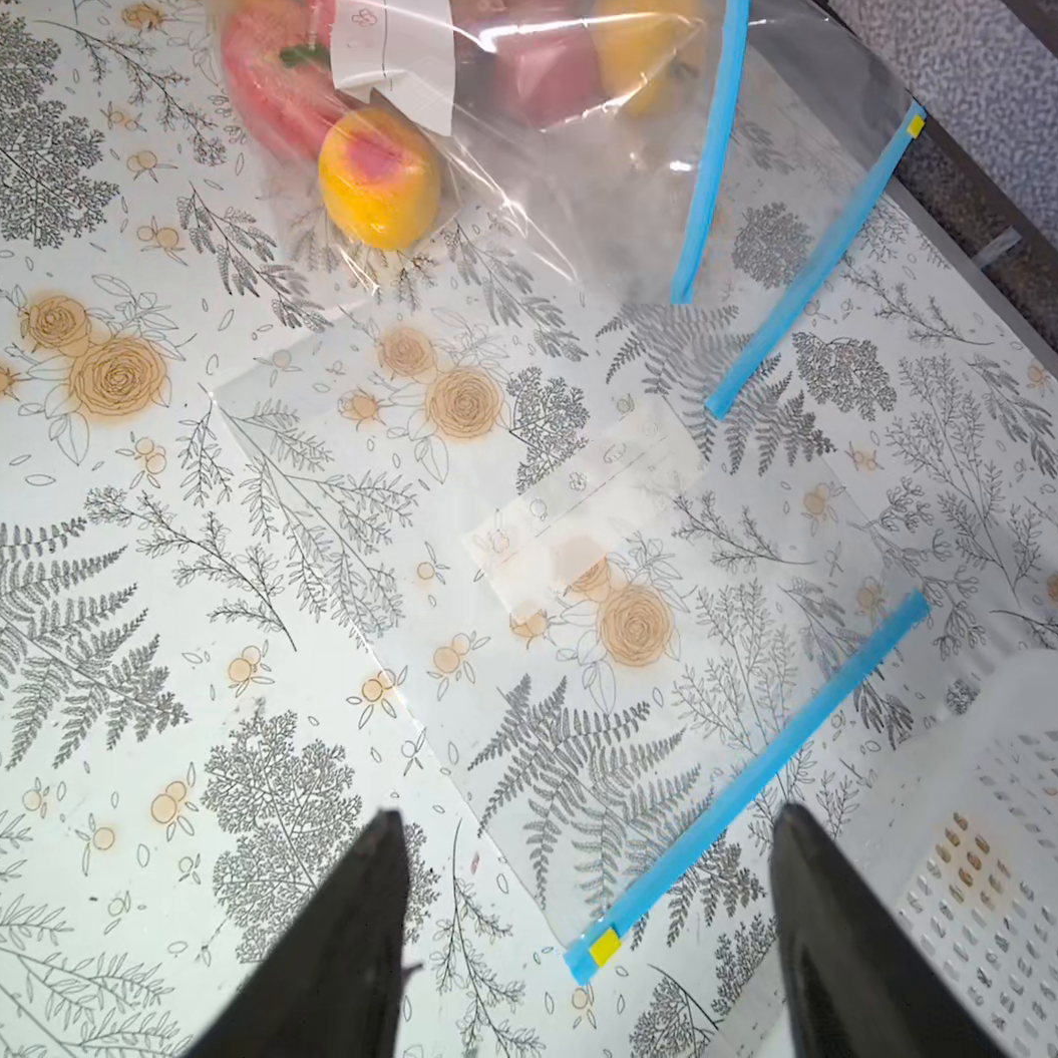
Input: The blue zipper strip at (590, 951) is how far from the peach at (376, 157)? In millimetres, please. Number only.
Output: 368
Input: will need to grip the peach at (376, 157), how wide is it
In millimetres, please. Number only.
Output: 60
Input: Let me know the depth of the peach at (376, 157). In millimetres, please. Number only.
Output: 334
